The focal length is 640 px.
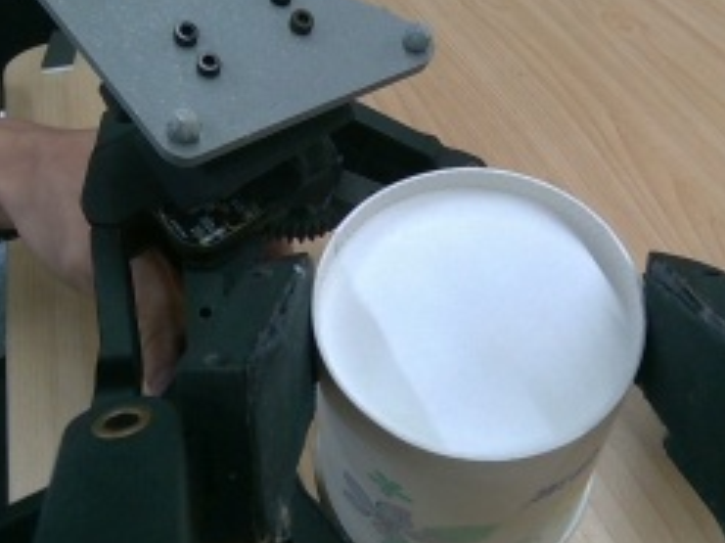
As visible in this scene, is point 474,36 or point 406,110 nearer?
point 406,110

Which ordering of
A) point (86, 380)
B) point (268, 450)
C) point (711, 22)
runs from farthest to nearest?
point (711, 22), point (86, 380), point (268, 450)

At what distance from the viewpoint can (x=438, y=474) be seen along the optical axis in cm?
8.2

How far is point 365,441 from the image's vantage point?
0.09m

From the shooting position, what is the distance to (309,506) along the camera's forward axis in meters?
0.15

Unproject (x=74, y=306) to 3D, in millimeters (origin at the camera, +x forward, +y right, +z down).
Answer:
(317, -136, 17)

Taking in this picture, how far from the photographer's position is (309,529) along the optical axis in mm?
153

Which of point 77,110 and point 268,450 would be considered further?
point 77,110

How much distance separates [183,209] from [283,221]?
1.04 inches

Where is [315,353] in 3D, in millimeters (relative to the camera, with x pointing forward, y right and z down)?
(94, -7, 12)

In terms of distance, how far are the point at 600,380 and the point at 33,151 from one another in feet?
0.70

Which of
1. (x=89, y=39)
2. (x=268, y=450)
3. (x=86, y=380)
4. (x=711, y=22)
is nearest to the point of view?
(x=268, y=450)

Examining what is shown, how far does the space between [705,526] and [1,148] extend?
0.928 feet

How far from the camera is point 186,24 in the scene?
0.12 m

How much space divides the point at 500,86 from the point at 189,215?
0.916 feet

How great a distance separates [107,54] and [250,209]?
0.06 metres

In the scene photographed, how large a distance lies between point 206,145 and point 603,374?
7.6cm

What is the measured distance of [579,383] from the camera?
0.08 m

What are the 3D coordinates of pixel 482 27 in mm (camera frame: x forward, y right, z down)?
(430, 83, -168)

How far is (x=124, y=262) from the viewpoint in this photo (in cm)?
16.2

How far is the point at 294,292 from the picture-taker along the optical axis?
0.285 ft

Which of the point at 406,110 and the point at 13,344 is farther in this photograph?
the point at 406,110

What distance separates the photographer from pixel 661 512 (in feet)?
0.73
